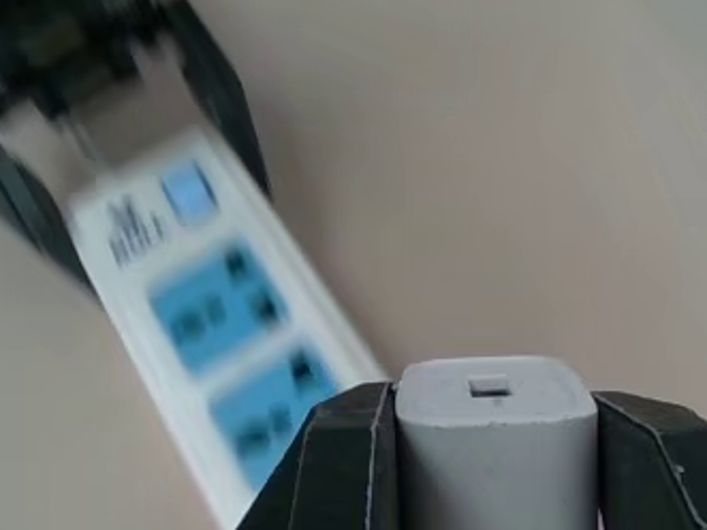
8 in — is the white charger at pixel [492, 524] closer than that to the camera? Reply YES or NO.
YES
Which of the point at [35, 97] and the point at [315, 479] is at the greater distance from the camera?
point at [35, 97]
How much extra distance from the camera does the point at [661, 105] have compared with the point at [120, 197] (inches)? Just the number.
2.5
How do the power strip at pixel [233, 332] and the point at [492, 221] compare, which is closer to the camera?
power strip at pixel [233, 332]
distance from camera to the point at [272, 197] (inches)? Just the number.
12.1
